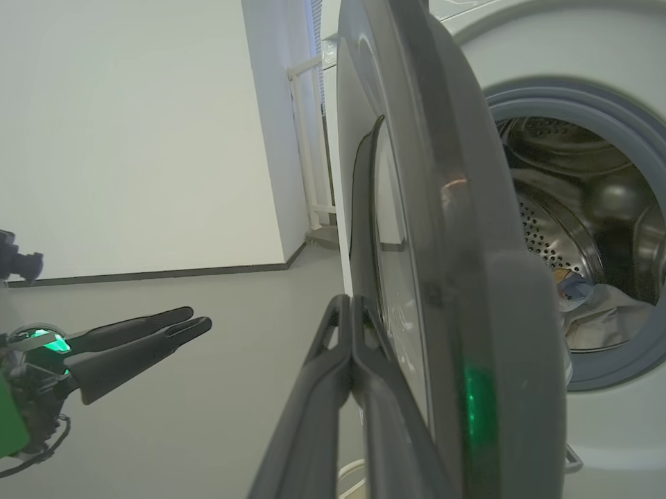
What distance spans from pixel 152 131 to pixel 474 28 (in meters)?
1.508

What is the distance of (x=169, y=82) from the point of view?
1380mm

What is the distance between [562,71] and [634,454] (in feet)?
1.167

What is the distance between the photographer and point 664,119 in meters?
0.227

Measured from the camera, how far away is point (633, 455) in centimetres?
29.9

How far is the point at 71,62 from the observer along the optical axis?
1.392m

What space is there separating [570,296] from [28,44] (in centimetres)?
207.6

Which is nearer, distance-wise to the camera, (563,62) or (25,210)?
(563,62)

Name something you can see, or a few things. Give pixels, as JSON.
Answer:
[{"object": "white wall", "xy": [105, 138]}]

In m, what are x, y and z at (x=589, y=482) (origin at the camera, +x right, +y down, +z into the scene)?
(0.267, 0.244, 0.333)

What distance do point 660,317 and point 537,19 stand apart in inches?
10.52

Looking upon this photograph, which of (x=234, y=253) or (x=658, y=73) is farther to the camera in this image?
(x=234, y=253)

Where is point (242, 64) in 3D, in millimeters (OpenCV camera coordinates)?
(-356, -733, 1332)

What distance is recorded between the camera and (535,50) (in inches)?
10.97

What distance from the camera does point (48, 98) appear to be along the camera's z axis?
144.9cm

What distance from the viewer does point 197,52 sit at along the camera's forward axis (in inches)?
52.67

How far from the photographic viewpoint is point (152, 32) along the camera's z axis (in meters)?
1.331

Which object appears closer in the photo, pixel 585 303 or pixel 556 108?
pixel 556 108
